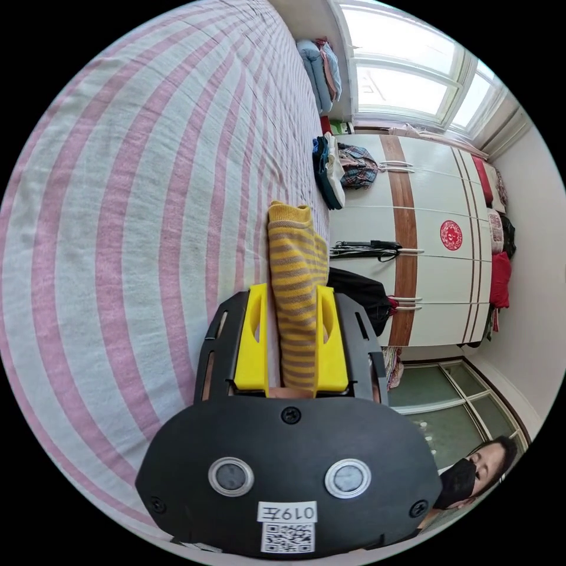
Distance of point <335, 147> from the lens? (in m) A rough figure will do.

0.7 m or so.

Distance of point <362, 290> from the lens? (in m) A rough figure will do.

1.6 m or so.

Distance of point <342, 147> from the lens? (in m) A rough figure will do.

1.4 m or so.

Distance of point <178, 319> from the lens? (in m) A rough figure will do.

0.1 m or so.

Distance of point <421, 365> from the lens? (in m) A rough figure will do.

2.1 m or so.

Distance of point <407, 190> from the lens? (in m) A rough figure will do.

1.4 m or so.

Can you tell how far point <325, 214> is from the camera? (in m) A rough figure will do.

Its depth is about 0.9 m.

